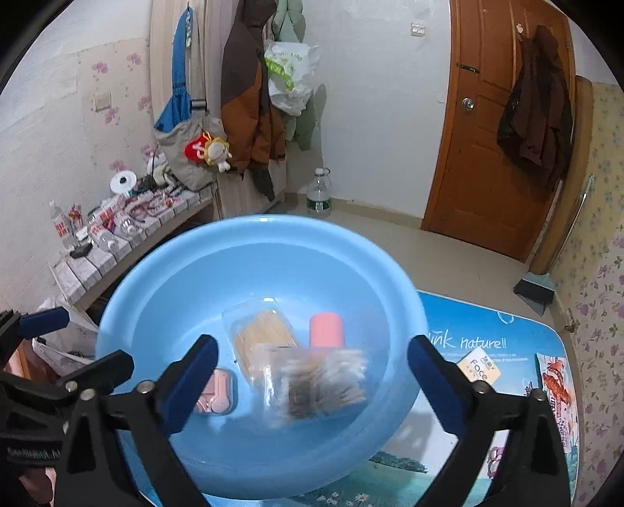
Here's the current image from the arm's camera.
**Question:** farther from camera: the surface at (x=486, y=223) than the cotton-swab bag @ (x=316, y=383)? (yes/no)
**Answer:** yes

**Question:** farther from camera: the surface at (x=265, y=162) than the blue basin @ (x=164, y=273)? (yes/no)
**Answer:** yes

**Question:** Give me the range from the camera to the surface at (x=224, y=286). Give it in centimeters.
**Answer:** about 25.5 cm

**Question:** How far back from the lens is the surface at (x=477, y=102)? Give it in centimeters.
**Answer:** about 84.1 cm

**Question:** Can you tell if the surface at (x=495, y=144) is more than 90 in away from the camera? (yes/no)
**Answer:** no

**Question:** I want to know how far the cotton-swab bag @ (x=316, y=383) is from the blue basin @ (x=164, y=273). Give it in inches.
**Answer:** about 6.9 in

